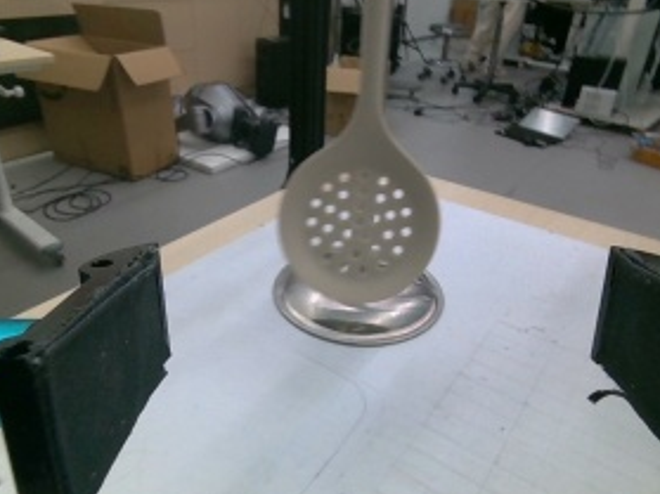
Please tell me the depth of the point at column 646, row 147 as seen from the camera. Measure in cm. approx. 275.2 centimetres
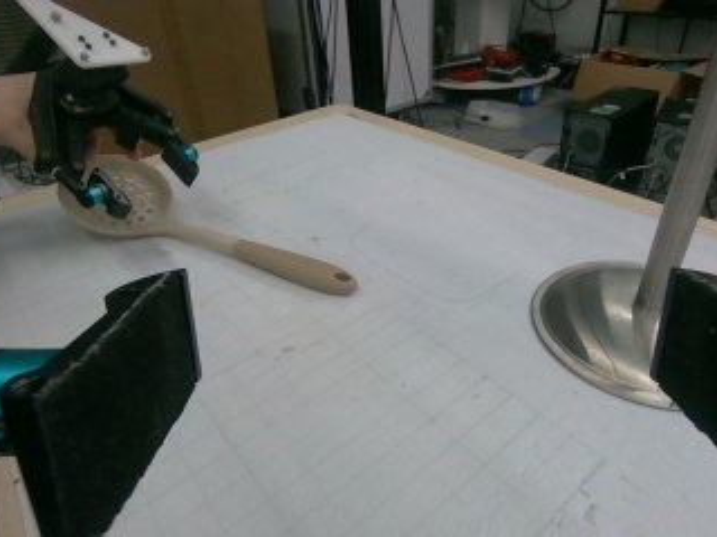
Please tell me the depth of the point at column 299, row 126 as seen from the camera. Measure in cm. approx. 72.9 centimetres
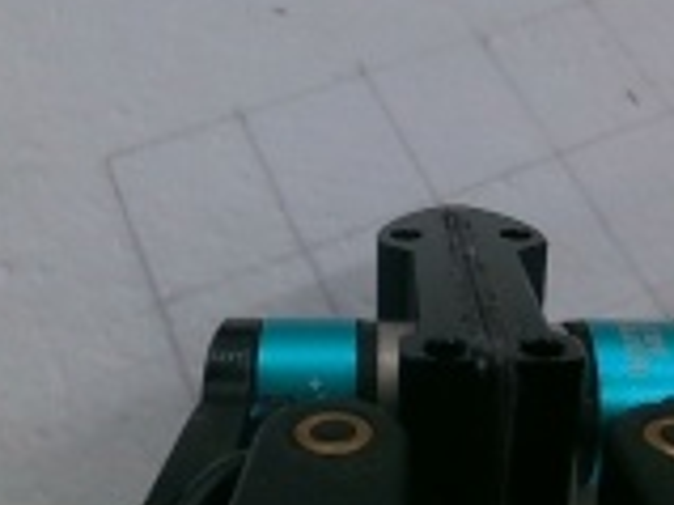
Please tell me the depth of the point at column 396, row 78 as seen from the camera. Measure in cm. approx. 13.9 centimetres
